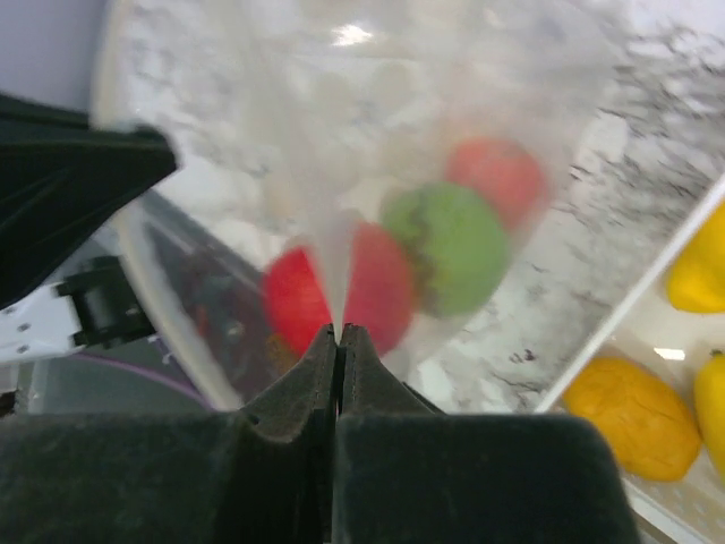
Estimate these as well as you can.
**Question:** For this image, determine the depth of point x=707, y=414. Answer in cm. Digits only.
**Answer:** 27.1

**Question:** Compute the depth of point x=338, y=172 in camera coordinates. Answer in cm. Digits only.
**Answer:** 41.4

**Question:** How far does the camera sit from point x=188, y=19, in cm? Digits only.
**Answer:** 46.2

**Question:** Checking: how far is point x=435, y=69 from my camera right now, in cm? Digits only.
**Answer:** 35.1

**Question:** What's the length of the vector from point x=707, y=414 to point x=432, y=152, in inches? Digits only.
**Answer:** 10.2

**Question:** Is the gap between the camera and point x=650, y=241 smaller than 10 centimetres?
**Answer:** No

